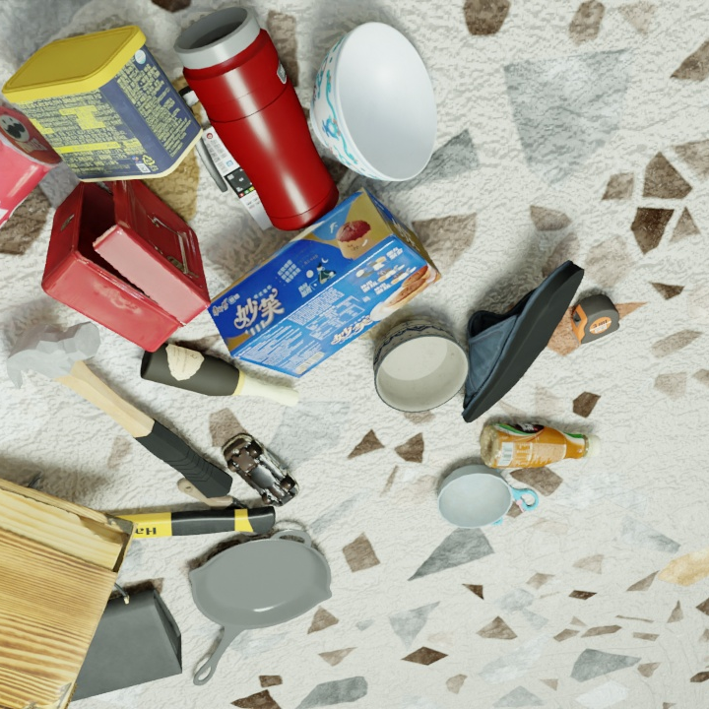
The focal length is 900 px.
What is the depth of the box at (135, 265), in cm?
85.9
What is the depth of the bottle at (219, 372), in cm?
104.1
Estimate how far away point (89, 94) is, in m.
0.75
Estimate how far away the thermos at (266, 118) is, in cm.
84.9
